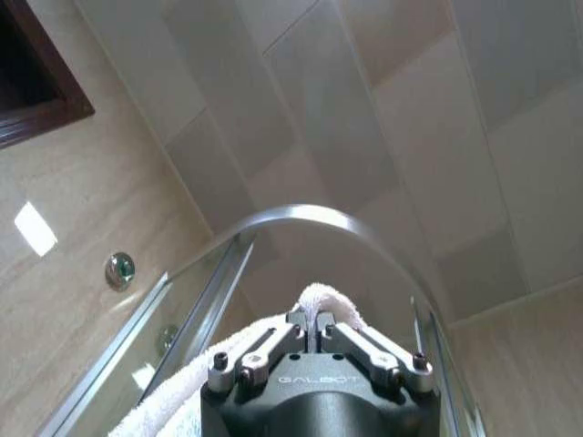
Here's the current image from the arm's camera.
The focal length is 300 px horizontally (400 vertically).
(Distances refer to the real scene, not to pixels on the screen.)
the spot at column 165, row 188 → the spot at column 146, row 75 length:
0.36 metres
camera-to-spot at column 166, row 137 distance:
1.32 metres
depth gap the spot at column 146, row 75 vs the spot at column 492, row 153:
0.18 metres
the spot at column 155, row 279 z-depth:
1.12 metres
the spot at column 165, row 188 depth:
1.30 metres
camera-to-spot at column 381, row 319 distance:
1.39 metres
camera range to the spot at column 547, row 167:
1.04 metres
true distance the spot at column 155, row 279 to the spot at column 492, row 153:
1.28 metres
